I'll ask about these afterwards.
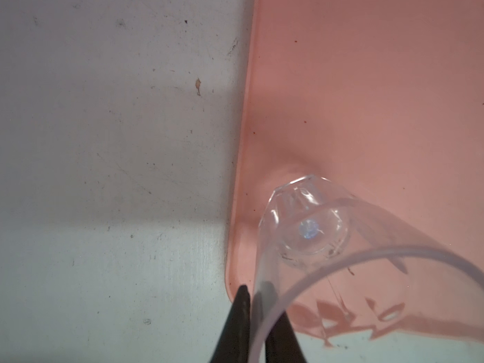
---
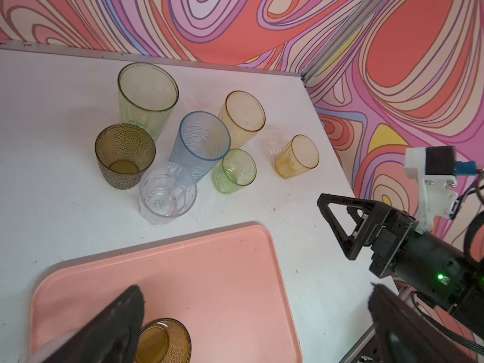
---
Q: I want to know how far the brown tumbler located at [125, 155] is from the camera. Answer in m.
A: 0.416 m
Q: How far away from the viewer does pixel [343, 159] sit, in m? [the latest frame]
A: 0.785 m
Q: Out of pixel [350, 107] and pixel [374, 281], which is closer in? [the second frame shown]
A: pixel [374, 281]
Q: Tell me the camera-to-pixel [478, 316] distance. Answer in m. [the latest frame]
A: 0.196 m
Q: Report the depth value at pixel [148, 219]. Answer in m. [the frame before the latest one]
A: 0.174 m
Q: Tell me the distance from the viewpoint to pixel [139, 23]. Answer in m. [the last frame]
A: 0.485 m
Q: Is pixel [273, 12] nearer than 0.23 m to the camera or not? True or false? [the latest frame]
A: false
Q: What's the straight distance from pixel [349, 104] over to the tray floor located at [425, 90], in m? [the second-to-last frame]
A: 0.060 m
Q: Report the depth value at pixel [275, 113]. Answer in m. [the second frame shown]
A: 0.670 m
